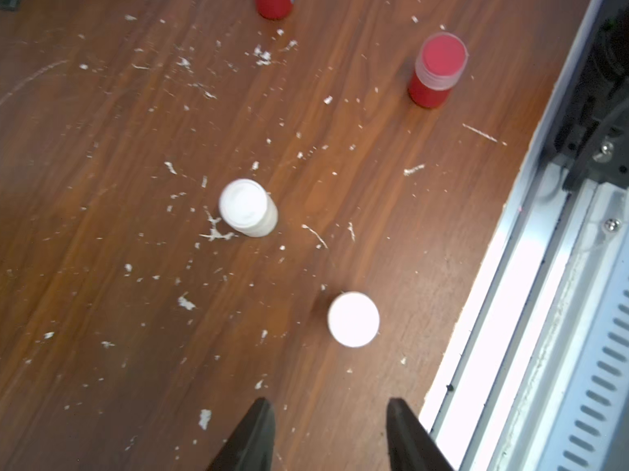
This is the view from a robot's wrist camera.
how do i move the hand so it points straight at the white can at (248, 210), left/right and up/down
(Unit: inches) Approximately 2.1 inches to the left and 1.0 inches up.
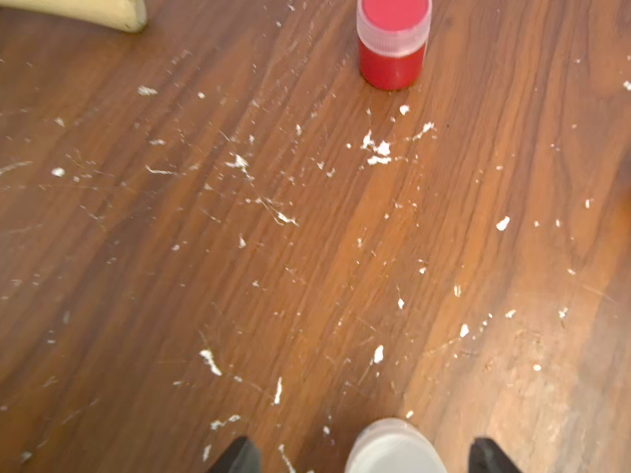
how do i move the hand so it points straight at the wooden handle, left/right and up/down
(Unit: inches) Approximately 5.3 inches to the left and 4.3 inches up.
